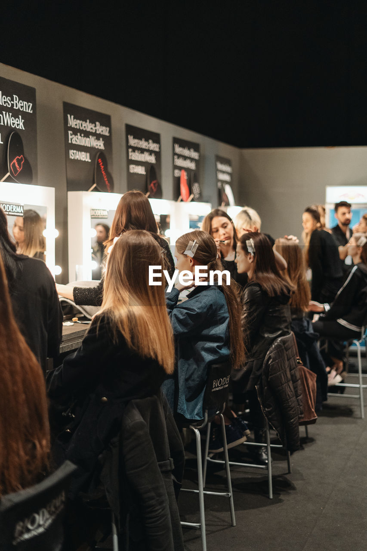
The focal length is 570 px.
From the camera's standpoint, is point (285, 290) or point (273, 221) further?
point (273, 221)

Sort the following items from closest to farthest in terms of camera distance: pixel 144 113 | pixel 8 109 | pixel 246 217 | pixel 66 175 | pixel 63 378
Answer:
pixel 63 378 → pixel 8 109 → pixel 66 175 → pixel 246 217 → pixel 144 113

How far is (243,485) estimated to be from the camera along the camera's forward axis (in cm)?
313

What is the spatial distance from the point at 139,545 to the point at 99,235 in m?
2.27

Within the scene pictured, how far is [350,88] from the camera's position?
21.1ft

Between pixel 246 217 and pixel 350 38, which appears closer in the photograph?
pixel 246 217

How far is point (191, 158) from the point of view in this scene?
215 inches

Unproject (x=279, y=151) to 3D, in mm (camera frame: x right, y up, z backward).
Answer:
(1113, 1435, -6656)

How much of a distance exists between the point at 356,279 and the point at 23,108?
278cm

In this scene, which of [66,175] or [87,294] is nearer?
[87,294]

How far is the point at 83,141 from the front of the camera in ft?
12.4

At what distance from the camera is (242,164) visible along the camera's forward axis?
691cm

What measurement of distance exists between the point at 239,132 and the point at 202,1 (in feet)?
5.63

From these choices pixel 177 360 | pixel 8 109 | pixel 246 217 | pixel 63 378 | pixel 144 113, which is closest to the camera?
pixel 63 378

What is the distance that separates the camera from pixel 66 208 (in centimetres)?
367

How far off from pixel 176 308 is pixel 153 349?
60 cm

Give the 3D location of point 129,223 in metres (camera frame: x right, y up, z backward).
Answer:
(-0.27, 0.26, -2.90)

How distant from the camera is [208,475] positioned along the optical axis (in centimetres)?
324

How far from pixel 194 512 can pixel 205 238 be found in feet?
4.39

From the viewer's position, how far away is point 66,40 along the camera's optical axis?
4164 millimetres

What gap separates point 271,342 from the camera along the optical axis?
10.0ft

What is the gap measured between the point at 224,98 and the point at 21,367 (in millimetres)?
5983

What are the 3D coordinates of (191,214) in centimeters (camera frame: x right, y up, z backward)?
(7, 54, -505)
